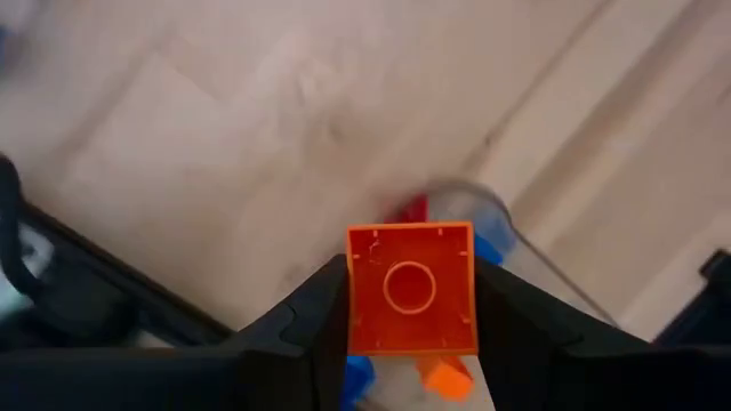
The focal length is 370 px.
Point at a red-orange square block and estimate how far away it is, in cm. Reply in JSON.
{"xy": [409, 258], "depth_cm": 9.5}
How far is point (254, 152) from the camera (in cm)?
22.9
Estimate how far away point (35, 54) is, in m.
0.203
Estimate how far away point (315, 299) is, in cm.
7.4
